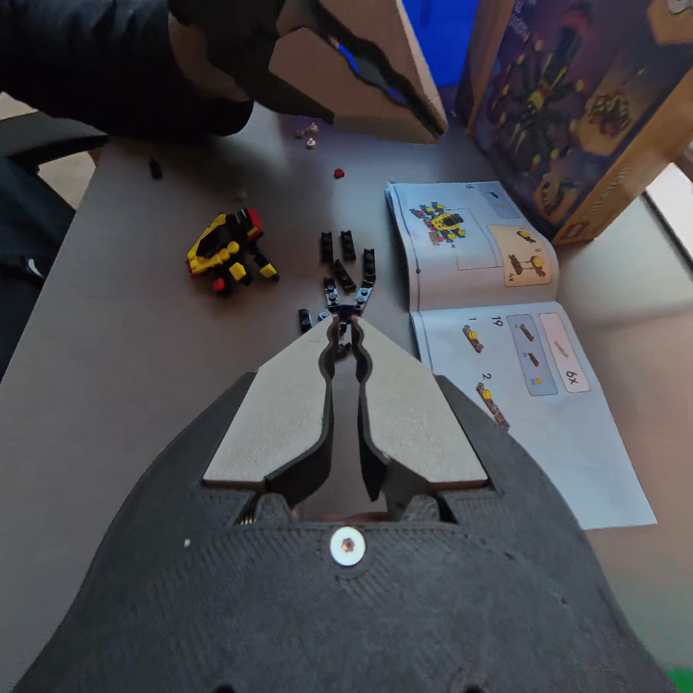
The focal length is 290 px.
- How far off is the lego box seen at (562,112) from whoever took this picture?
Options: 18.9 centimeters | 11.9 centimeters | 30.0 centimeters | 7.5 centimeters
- 18.9 centimeters
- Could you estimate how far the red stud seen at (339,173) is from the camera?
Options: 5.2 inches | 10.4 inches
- 10.4 inches
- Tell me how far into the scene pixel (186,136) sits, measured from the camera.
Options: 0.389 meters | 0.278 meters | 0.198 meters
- 0.278 meters
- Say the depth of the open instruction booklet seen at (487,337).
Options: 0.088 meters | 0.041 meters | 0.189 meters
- 0.189 meters
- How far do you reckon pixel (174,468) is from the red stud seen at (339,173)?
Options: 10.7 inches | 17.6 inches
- 10.7 inches
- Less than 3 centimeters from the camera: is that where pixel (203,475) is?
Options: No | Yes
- No
